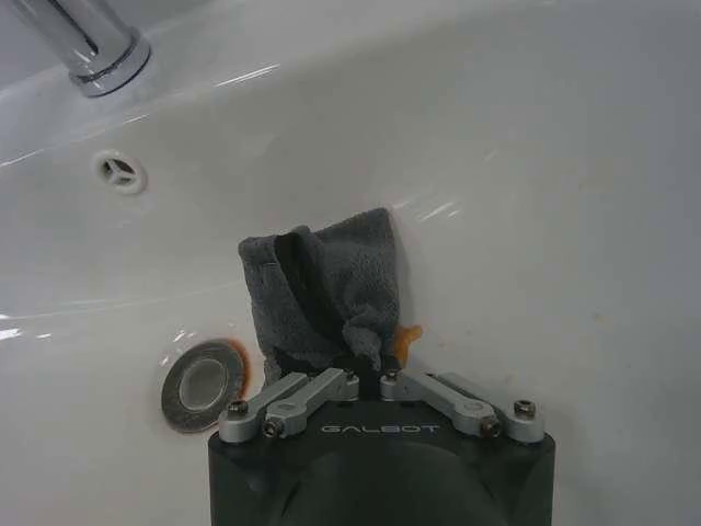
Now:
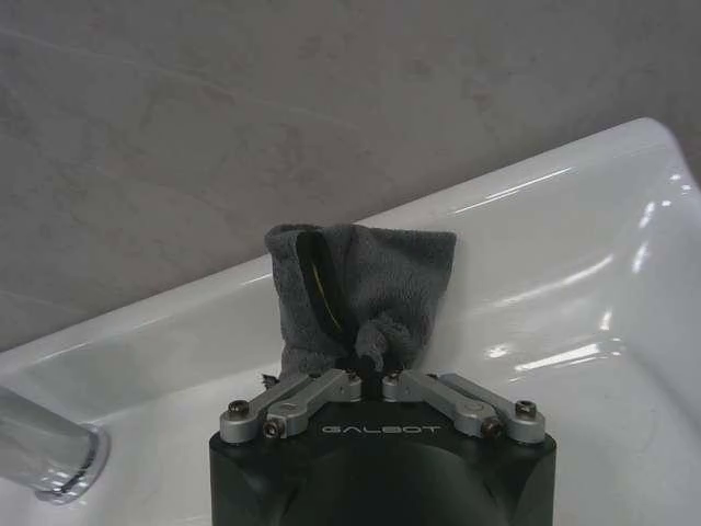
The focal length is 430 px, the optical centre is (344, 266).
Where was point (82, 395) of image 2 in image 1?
out of view
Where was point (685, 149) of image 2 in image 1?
out of view
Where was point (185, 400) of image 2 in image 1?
out of view
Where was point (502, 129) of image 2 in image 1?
out of view
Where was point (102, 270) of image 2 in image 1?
out of view
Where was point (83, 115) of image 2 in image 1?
out of view
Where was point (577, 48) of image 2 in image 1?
out of view
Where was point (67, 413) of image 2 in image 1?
out of view
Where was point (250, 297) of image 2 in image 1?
out of view
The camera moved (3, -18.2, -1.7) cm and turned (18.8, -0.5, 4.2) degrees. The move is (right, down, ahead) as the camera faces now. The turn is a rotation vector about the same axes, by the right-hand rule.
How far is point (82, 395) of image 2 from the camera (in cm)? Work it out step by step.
Same point in image 1: out of view, so can't triangulate
Estimated depth ≈ 29.5 cm
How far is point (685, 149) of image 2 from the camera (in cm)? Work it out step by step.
Same point in image 1: out of view, so can't triangulate
Estimated depth ≈ 25.0 cm
